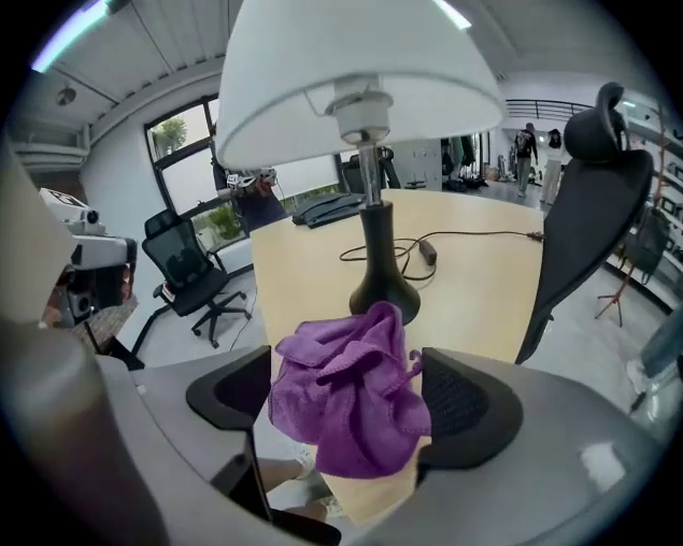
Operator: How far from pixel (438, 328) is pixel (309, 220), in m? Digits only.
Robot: 0.559
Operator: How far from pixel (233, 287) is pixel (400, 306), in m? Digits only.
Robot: 2.215
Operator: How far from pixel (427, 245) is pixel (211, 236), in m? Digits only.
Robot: 2.785
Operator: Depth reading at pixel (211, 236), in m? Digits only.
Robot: 2.027
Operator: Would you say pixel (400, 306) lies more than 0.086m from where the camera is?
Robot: Yes
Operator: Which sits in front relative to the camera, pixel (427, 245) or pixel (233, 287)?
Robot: pixel (427, 245)
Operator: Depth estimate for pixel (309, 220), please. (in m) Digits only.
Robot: 0.598
